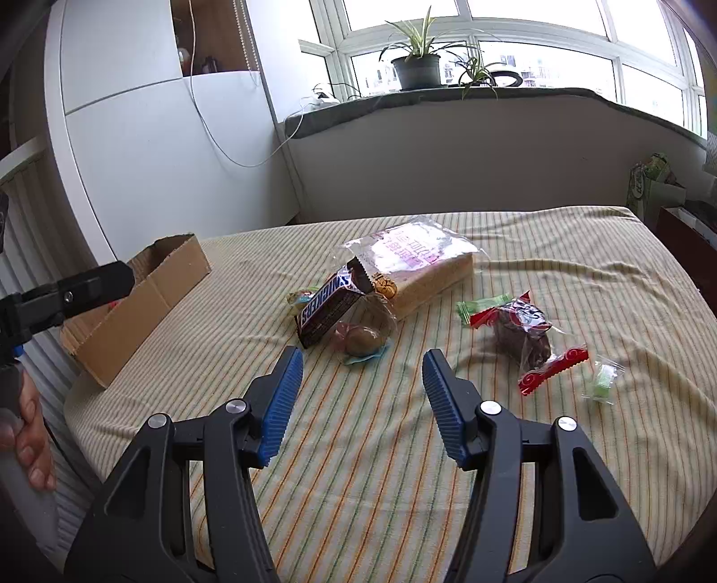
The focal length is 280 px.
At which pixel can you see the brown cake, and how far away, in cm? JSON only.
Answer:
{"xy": [524, 337], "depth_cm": 14.0}

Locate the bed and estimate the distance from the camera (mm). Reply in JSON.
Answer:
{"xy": [358, 470], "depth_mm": 126}

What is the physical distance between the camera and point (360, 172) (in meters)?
0.767

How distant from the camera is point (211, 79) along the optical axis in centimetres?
48.1

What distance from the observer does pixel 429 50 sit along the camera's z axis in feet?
1.854

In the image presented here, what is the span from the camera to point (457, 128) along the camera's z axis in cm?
60.4

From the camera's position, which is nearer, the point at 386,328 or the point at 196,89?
the point at 386,328

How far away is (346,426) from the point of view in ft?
0.498

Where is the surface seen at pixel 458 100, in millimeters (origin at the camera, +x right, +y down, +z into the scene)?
(252, -465, 559)

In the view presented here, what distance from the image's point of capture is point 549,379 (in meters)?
0.138

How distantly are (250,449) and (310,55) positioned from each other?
1.498m

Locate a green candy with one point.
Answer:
[482,307]

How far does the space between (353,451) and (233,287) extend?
0.858 ft

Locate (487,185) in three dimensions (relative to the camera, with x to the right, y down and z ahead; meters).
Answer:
(0.351, -0.266, 0.667)

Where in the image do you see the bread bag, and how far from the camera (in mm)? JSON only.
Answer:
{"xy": [416, 265], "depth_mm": 217}

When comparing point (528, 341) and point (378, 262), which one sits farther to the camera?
point (378, 262)

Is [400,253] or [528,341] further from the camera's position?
[400,253]

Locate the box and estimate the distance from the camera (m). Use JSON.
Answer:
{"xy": [148, 295], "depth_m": 0.275}

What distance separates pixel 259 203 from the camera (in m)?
0.728

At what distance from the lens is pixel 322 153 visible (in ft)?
2.512

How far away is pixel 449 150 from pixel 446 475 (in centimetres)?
72.5

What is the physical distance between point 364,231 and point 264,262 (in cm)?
14.0

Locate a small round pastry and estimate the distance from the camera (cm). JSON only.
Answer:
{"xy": [363, 340], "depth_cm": 19.2}
